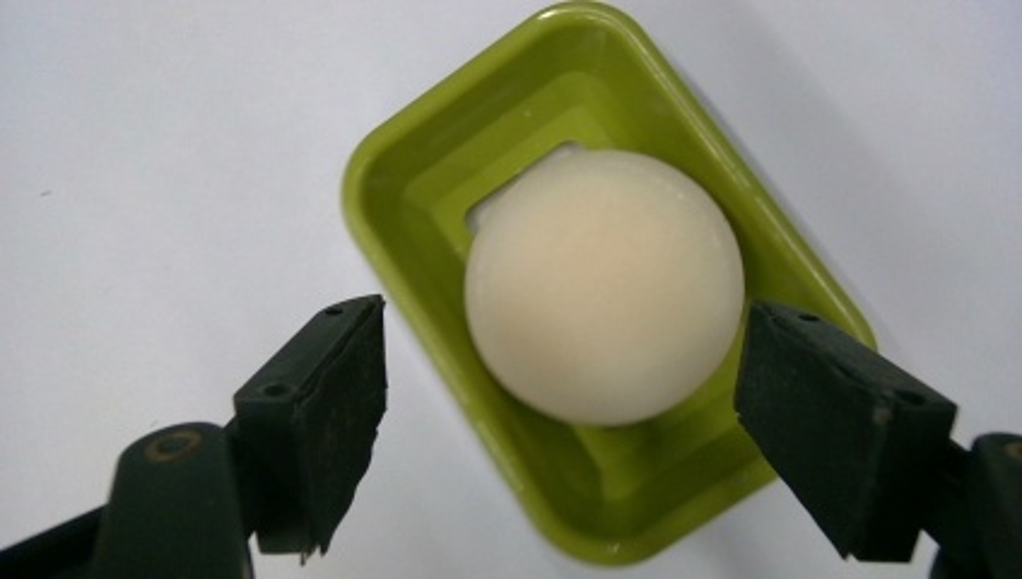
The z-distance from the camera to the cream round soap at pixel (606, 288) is 11.9 cm.
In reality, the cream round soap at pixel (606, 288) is 6.5 cm wide.
